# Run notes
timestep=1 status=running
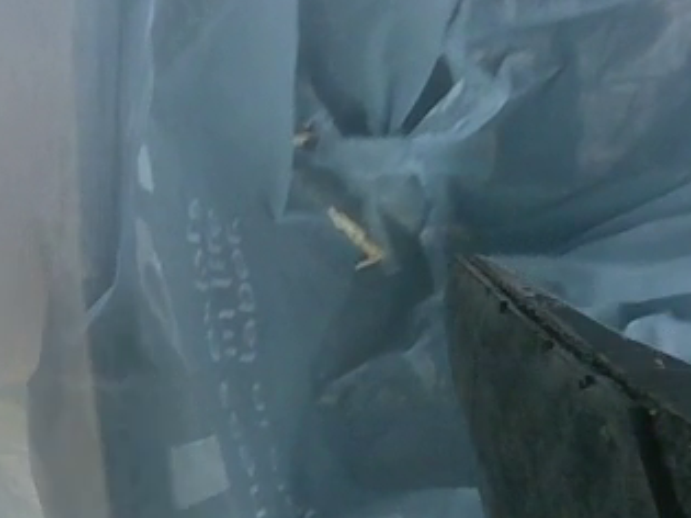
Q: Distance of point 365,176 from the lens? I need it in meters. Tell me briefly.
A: It's about 0.286 meters away.
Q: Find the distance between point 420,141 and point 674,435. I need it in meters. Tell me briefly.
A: About 0.198 meters, straight-line.
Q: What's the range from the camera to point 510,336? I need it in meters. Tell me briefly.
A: Maybe 0.128 meters.
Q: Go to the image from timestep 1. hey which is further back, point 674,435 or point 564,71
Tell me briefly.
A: Point 564,71.
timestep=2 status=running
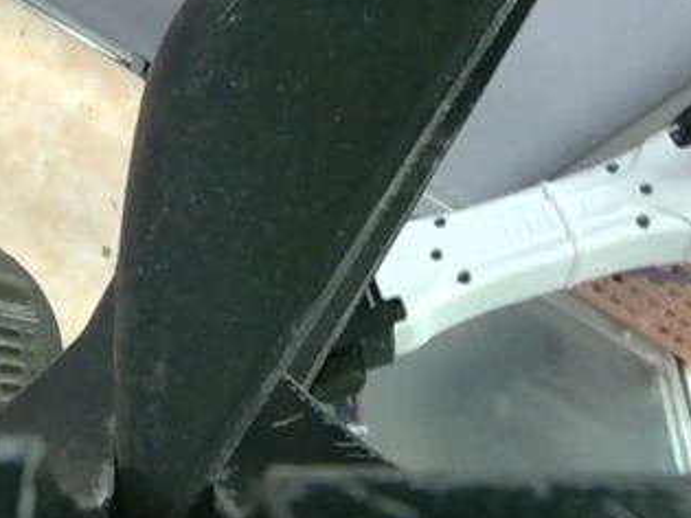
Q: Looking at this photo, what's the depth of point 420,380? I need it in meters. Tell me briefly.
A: 0.771 meters.
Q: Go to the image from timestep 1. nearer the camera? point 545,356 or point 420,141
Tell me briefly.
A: That would be point 545,356.
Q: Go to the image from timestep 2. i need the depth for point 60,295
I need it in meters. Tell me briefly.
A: Depth: 0.587 meters.
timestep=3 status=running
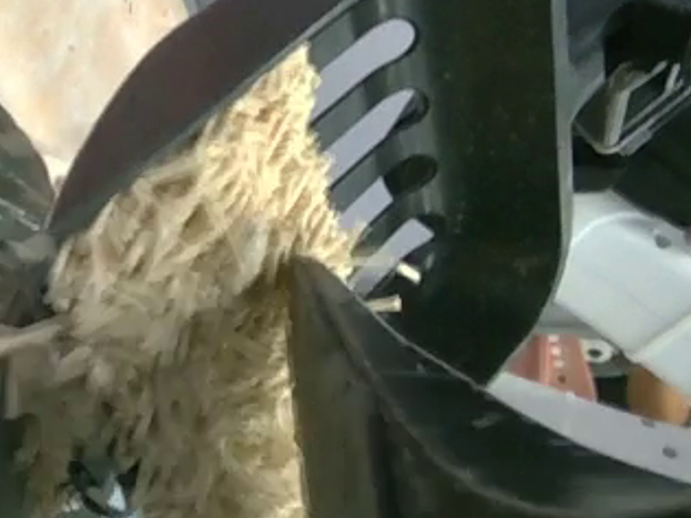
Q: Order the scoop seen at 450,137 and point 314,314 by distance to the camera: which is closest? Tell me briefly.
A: It's point 314,314.
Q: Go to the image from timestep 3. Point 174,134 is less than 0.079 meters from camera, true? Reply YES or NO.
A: NO
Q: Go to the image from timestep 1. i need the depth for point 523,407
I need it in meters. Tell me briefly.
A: Approximately 0.125 meters.
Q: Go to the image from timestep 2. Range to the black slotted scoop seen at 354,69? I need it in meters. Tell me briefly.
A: Approximately 0.083 meters.
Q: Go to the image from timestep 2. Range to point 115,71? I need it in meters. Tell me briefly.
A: Maybe 0.726 meters.
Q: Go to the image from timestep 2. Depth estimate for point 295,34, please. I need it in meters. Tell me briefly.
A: Roughly 0.084 meters.
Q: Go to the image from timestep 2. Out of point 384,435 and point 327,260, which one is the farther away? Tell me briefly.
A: It's point 384,435.
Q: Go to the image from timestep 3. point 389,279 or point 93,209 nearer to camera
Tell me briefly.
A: The closer one is point 93,209.
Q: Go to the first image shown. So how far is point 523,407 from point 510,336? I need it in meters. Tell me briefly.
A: About 0.009 meters, straight-line.
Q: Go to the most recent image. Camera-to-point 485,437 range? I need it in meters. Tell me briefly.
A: Estimated at 0.088 meters.
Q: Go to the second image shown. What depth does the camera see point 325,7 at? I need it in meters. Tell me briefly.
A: Approximately 0.084 meters.
